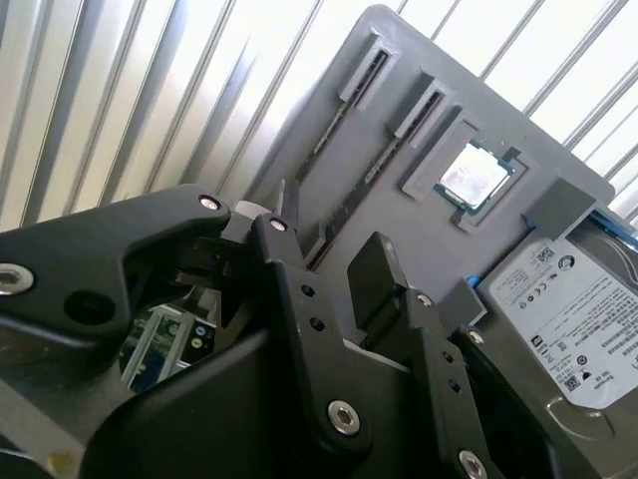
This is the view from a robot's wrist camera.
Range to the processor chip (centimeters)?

24.2 cm

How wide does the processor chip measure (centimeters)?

3.3 cm

